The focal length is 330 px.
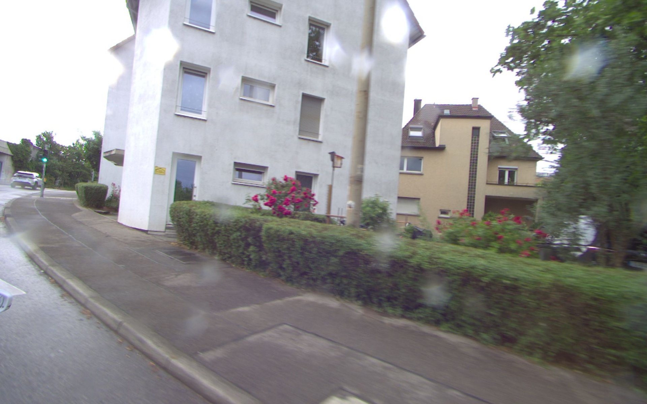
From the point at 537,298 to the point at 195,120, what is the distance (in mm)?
10011

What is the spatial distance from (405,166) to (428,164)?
1.62 m

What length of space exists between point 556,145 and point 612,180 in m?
1.30

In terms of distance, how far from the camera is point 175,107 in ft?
33.5

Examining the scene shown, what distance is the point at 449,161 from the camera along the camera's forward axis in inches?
963

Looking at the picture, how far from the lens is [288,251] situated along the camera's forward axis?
18.6 feet

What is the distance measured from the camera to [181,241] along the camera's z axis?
8513mm

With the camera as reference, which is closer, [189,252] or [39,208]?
[189,252]

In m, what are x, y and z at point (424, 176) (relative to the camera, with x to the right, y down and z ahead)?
(7.43, -2.50, 24.75)

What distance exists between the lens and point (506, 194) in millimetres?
23629

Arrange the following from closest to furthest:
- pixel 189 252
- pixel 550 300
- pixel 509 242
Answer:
pixel 550 300 < pixel 509 242 < pixel 189 252

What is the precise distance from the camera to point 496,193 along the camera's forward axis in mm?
23754

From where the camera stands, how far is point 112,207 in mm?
16921

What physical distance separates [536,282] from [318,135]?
9697 millimetres

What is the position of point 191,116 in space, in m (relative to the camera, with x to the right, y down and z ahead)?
(-4.15, -2.81, 10.34)

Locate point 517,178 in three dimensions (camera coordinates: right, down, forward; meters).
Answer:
(14.60, -2.40, 25.24)

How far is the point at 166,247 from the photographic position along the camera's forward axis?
26.2ft

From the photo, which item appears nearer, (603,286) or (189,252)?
(603,286)

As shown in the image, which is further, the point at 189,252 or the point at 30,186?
the point at 30,186

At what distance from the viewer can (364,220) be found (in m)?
6.45

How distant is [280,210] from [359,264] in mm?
2947

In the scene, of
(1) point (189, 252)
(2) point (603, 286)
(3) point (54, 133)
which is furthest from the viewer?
(3) point (54, 133)

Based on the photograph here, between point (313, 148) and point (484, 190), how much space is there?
16.8m
